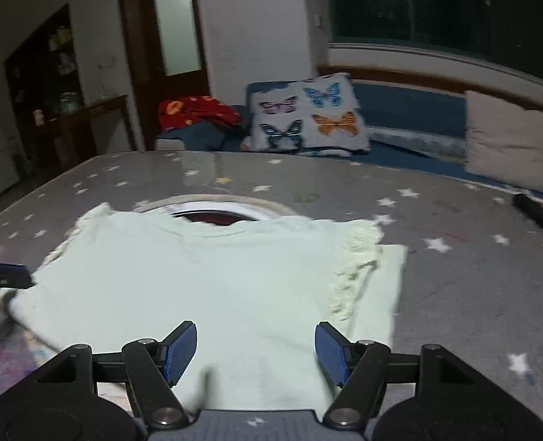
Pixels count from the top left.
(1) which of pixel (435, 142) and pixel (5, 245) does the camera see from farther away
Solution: Pixel (435, 142)
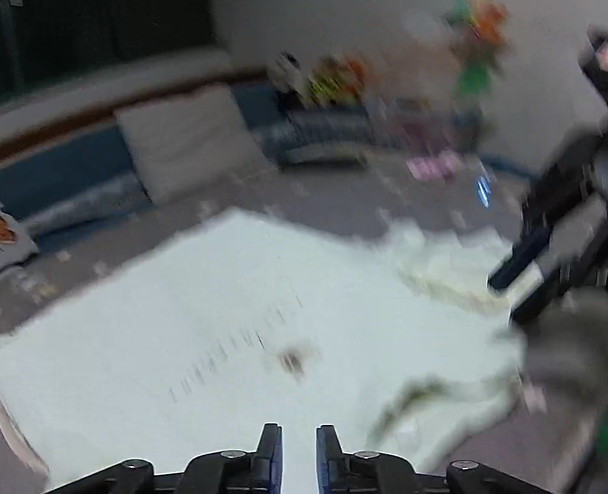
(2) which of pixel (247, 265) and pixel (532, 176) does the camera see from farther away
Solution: Pixel (532, 176)
